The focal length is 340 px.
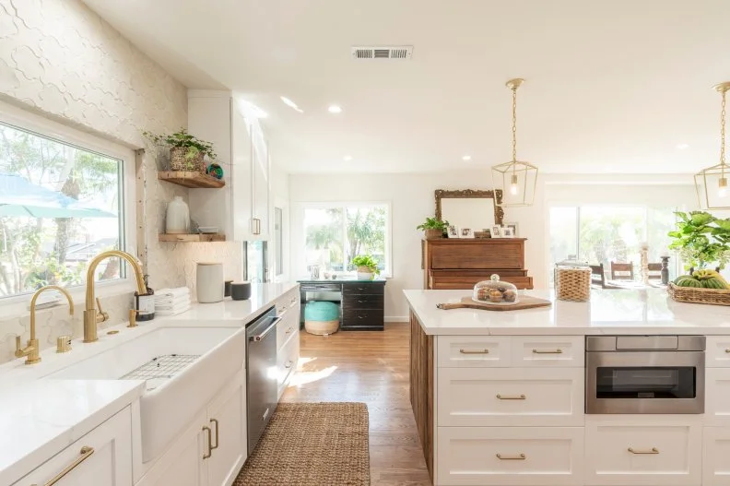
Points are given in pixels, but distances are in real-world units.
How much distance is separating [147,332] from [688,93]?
4.04 meters

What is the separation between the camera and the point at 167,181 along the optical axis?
226 cm

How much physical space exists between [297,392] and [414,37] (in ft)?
9.12

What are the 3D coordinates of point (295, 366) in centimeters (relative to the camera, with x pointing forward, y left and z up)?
(316, 65, -115)

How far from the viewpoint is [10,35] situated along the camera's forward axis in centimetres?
127

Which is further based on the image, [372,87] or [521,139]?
[521,139]

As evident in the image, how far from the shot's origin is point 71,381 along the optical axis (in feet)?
3.48

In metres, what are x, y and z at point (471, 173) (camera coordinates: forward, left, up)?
(5.46, -1.71, 1.11)

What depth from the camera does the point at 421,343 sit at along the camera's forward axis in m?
2.07

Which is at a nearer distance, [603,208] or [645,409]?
[645,409]

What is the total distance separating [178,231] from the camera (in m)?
2.21

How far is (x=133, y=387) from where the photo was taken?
996 millimetres

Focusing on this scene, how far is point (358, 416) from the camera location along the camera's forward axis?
8.32ft

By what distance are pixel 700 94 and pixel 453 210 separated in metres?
3.10

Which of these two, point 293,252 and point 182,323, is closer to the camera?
point 182,323

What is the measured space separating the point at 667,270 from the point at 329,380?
17.7ft

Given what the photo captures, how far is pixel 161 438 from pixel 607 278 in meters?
6.93

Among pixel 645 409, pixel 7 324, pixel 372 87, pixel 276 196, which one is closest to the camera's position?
pixel 7 324

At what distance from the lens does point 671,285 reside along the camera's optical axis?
232 centimetres

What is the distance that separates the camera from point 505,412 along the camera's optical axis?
1650 millimetres

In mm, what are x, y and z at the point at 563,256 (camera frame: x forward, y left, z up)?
(6039, -3532, -246)

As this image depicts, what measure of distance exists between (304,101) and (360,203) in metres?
2.83

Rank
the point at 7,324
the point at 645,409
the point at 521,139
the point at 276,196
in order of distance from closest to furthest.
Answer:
the point at 7,324 → the point at 645,409 → the point at 521,139 → the point at 276,196
